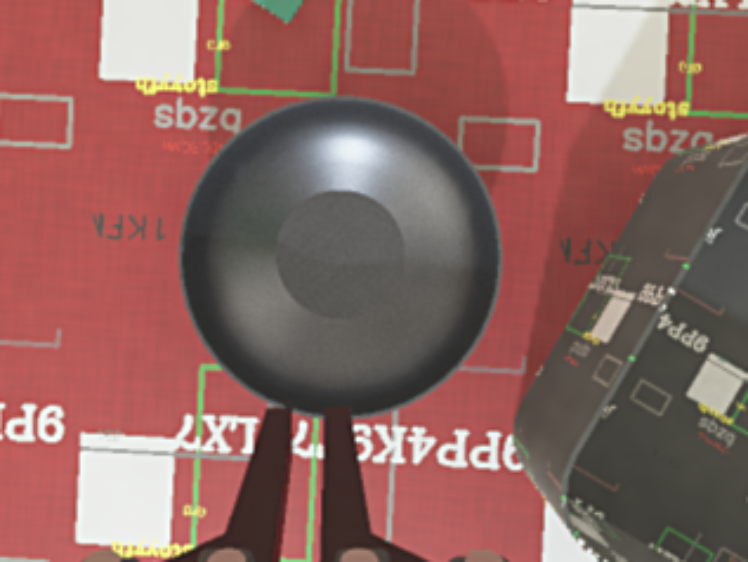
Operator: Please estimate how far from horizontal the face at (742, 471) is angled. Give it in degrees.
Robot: 0
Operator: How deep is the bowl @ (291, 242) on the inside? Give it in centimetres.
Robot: 4.3
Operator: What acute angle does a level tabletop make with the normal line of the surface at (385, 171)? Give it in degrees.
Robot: 61
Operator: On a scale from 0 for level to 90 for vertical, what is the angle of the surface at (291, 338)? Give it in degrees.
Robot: 30
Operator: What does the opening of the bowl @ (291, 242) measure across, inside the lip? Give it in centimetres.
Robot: 14.8
